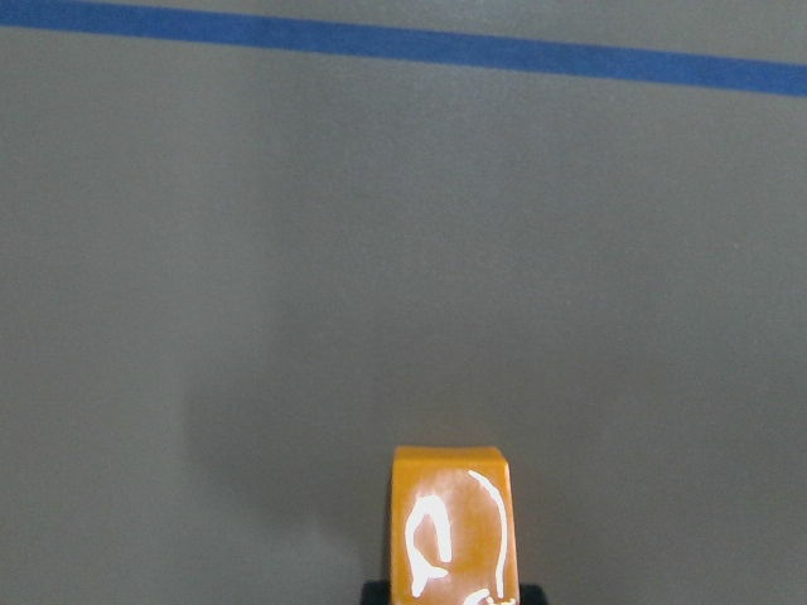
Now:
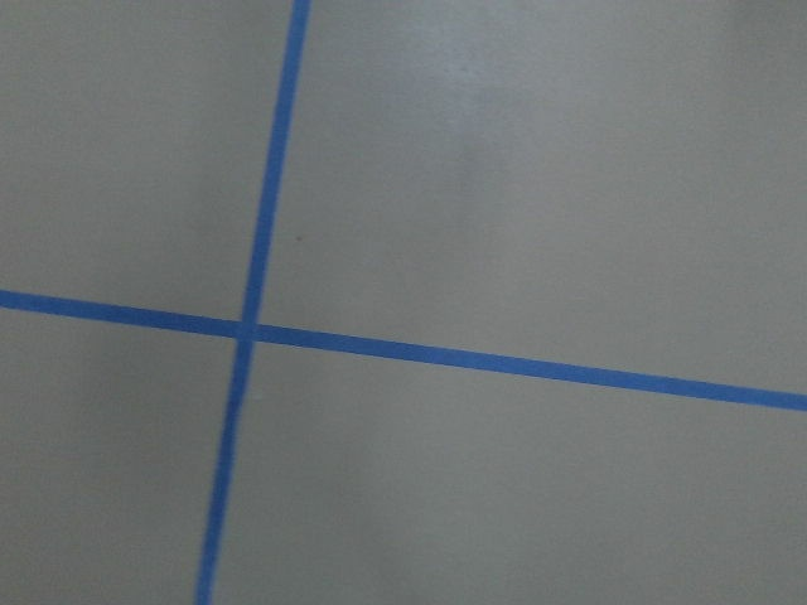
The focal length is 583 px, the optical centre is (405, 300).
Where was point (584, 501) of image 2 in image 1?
[529, 293]
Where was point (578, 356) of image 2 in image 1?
[507, 22]
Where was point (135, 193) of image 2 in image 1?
out of view
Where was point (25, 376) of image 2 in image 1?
out of view
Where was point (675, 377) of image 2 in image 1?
[698, 57]
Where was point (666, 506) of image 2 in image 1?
[693, 302]
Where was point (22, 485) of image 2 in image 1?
out of view
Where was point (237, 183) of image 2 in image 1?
out of view
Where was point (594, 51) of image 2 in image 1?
out of view
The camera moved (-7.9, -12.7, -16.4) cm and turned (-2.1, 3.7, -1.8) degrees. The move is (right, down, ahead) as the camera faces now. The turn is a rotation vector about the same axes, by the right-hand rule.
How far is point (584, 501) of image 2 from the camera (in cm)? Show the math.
Match in image 1: (529, 293)
Lens distortion: small
Corrected for the turn = (529, 293) rotated by (2.1, -3.7, 1.8) degrees = (491, 275)
Parallax in y = 275 - 501 = -226 px
Pixels from centre = 275 - 300 = -25 px
Depth = (focal length * move down - pixels from centre * move ahead) / parallax = (583 * (-12.7) - (-25) * (-16.4)) / (-226) = (-7404.1 - 410) / (-226) = -7814.1 / (-226) = 34.6 cm
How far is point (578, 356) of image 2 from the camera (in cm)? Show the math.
Match in image 1: (507, 22)
Lens distortion: small
Corrected for the turn = (507, 22) rotated by (2.1, -3.7, 1.8) degrees = (479, 1)
Parallax in y = 1 - 356 = -355 px
Pixels from centre = 1 - 300 = -299 px
Depth = (focal length * move down - pixels from centre * move ahead) / parallax = (583 * (-12.7) - (-299) * (-16.4)) / (-355) = (-7404.1 - 4903.6) / (-355) = -12307.7 / (-355) = 34.7 cm
